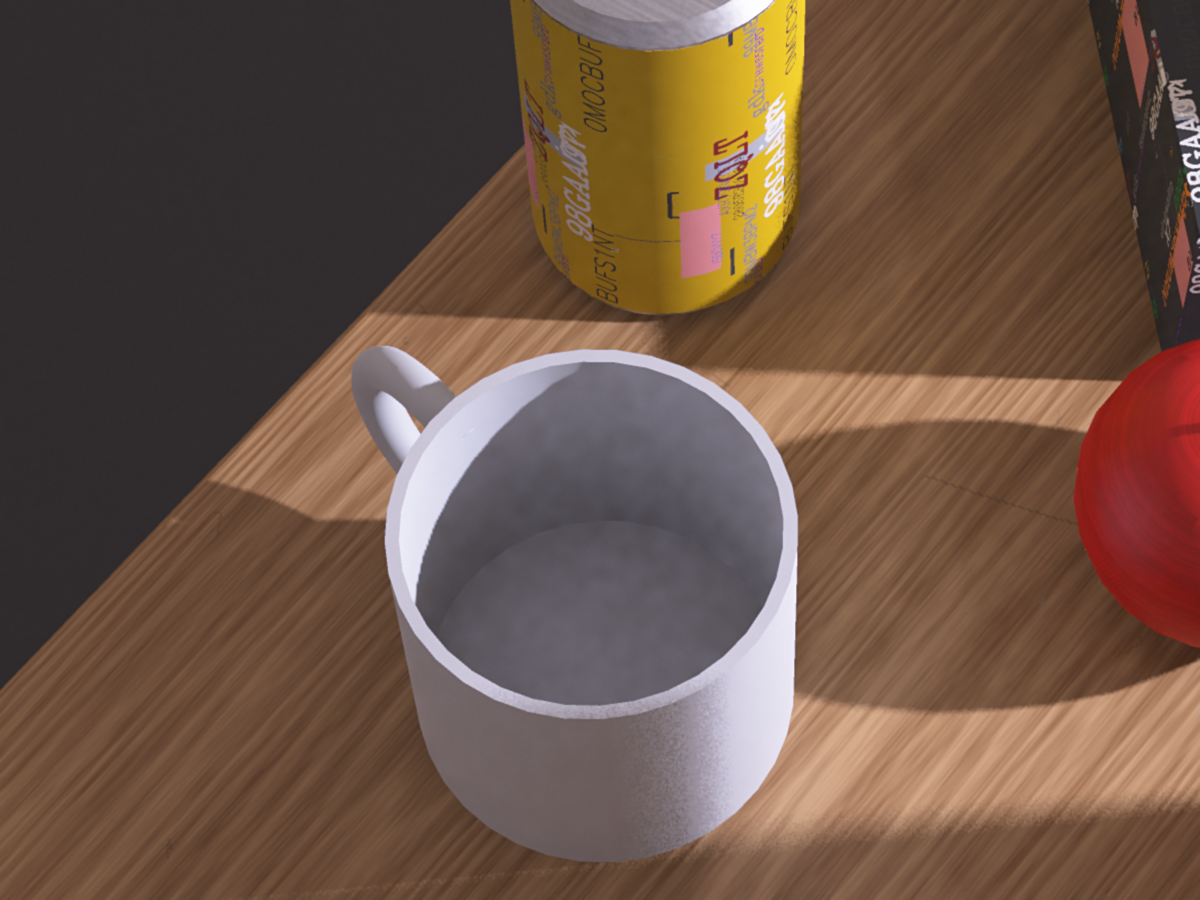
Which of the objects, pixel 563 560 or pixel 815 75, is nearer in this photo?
pixel 563 560

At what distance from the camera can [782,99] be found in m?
0.80

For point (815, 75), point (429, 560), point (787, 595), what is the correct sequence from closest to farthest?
1. point (787, 595)
2. point (429, 560)
3. point (815, 75)

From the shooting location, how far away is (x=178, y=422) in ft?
5.36

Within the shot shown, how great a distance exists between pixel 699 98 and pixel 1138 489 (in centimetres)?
12.8

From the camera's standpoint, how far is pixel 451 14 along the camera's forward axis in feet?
5.69

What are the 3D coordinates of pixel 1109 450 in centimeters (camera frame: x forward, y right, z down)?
(78.1, 11.2, 0.0)

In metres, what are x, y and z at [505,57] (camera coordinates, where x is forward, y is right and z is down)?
(1.721, -0.046, -0.191)

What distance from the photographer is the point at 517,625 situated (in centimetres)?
82.0

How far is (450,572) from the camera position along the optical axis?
81.1 cm

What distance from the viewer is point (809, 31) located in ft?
2.95

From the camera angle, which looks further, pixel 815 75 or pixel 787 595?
pixel 815 75

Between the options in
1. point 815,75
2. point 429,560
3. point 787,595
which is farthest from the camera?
point 815,75

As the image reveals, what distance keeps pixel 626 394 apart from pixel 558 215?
0.08m

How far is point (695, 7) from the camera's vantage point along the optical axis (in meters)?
0.76

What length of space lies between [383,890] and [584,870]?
0.04 m

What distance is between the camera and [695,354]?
0.86 meters

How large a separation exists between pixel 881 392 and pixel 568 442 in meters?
0.09

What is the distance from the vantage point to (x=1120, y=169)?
0.88m

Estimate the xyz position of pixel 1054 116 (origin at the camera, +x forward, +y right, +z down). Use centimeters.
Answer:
(88.4, 11.4, -8.3)

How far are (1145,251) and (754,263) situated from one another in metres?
0.10

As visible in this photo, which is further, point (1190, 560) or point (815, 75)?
point (815, 75)

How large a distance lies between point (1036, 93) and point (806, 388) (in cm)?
10.3
